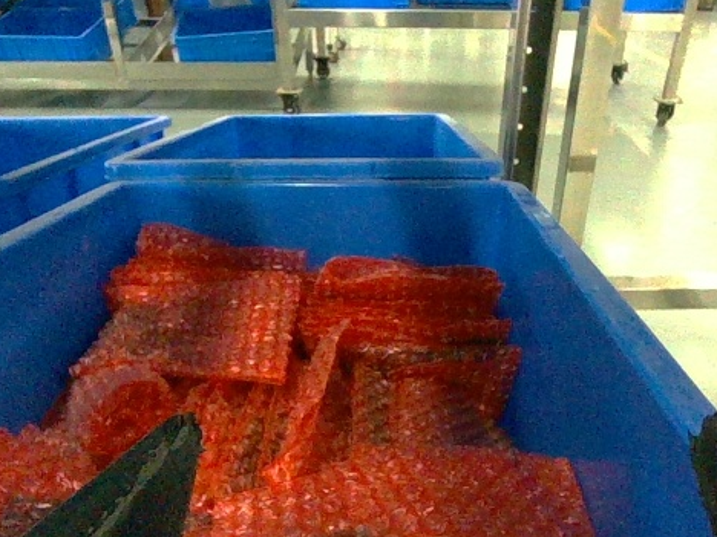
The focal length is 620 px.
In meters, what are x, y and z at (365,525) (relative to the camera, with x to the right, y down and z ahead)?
(0.003, 0.101, 0.237)

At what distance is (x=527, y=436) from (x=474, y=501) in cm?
14.5

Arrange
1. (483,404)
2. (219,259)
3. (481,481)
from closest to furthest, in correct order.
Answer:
(481,481), (483,404), (219,259)

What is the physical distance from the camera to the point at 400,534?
22.8 centimetres

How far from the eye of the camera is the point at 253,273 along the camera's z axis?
480 mm

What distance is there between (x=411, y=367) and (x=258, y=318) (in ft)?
0.356

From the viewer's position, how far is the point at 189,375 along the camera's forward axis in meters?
0.370

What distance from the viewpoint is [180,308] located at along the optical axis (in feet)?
1.436

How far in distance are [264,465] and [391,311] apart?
0.164 m

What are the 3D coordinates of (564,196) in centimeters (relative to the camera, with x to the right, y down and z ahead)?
(27.1, -9.5, 80.1)

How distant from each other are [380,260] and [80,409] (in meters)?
0.218

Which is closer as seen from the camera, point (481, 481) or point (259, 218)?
point (481, 481)

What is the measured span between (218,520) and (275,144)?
78.0 centimetres

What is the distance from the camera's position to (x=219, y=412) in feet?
1.133

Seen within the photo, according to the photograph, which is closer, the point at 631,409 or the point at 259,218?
the point at 631,409

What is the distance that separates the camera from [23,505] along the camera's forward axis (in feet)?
0.829

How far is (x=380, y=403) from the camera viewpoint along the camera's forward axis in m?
0.378

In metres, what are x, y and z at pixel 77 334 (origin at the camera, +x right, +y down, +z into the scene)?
(-0.195, 0.046, 0.434)

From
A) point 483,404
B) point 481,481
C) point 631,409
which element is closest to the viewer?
point 631,409

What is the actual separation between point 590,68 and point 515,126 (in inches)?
4.33

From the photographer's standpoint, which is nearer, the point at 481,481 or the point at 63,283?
the point at 481,481

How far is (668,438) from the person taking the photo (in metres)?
0.197

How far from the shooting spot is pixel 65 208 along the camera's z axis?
448 millimetres
